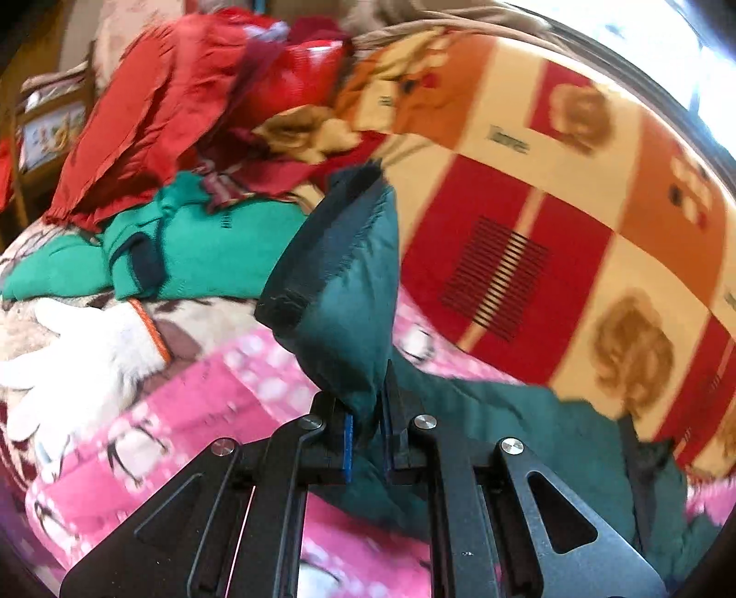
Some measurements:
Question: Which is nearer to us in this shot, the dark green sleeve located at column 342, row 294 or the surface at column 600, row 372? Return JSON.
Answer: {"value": "dark green sleeve located at column 342, row 294"}

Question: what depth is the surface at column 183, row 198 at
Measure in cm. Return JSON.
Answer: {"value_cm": 24.6}

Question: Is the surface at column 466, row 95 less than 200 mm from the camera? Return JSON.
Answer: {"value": false}

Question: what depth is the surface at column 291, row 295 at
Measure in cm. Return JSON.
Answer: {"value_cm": 6.8}

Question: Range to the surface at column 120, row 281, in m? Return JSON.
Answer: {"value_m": 0.167}

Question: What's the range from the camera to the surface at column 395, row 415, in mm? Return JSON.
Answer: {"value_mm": 78}

